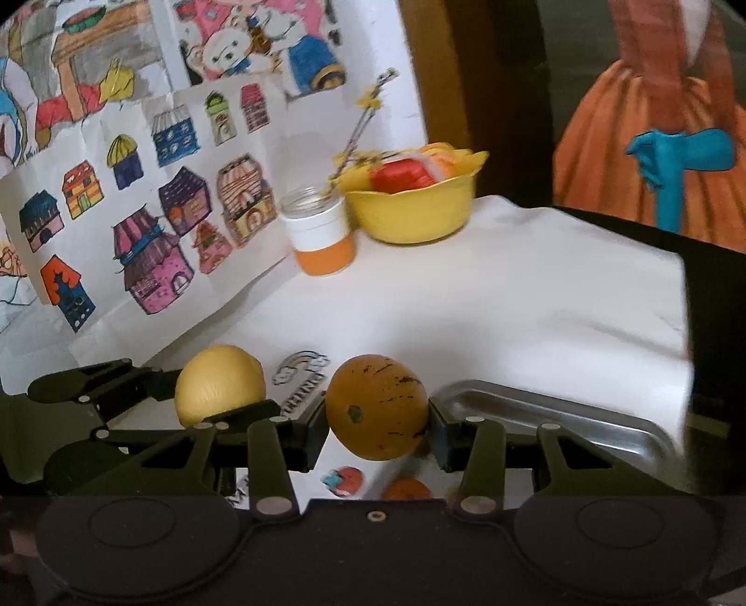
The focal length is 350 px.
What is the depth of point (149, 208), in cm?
28.8
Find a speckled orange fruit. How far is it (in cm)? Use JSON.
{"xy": [376, 402], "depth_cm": 12.3}
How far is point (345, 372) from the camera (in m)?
0.136
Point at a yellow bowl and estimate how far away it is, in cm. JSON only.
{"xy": [415, 215], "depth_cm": 41.5}
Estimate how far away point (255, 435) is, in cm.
8.4
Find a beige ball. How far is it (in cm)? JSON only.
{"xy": [224, 379], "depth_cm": 18.0}
